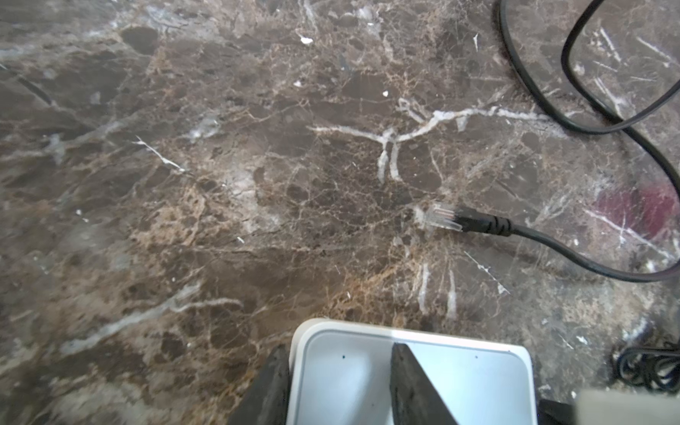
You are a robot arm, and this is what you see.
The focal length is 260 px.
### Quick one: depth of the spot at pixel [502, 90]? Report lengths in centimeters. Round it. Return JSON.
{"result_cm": 19}

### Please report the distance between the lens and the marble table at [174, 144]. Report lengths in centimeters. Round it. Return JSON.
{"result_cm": 12}

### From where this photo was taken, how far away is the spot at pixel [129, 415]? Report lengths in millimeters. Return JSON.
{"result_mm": 91}

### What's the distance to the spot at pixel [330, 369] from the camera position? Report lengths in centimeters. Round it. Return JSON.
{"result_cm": 9}

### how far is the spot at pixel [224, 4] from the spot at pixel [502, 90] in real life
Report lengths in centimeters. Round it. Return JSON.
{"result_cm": 20}

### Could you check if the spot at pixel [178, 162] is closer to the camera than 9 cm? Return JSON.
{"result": false}

